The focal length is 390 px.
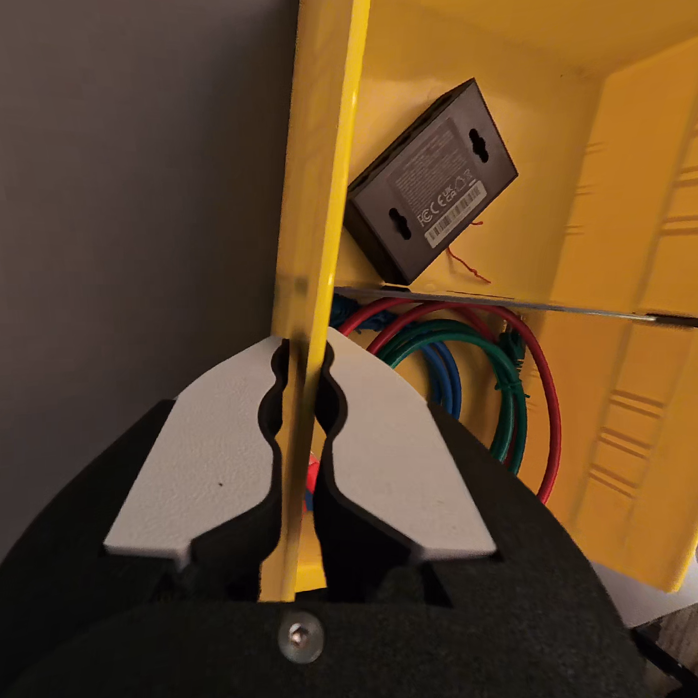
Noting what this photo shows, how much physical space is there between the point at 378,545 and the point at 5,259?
179 mm

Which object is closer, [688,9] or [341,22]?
[341,22]

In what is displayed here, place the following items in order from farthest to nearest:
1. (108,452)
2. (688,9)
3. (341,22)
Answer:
(688,9) > (341,22) > (108,452)

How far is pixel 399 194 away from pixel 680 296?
15.1 cm

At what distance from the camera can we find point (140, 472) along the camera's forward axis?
0.232 feet

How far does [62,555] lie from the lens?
0.182 feet

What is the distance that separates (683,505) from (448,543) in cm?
21.6

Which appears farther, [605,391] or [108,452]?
[605,391]

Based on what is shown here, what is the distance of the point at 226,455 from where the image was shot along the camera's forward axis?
3.02 inches

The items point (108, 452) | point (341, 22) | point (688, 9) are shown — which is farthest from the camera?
point (688, 9)

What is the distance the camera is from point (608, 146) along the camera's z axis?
9.62 inches

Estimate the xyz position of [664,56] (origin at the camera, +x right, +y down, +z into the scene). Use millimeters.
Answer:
(158, -148, 225)

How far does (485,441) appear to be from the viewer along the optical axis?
274 mm

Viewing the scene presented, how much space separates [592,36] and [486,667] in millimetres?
275

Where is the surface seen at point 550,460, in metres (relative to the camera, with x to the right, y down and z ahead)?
(0.117, 0.067, 0.246)

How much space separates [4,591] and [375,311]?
167mm

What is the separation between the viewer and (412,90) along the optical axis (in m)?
0.199

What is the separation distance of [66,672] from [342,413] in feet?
0.209

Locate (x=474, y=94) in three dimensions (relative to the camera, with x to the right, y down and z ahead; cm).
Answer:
(5.4, -11.4, 18.9)

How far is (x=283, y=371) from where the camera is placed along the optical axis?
0.394ft

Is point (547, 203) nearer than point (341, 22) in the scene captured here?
No

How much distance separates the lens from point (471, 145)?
194 millimetres

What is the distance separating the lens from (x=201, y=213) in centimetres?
17.5
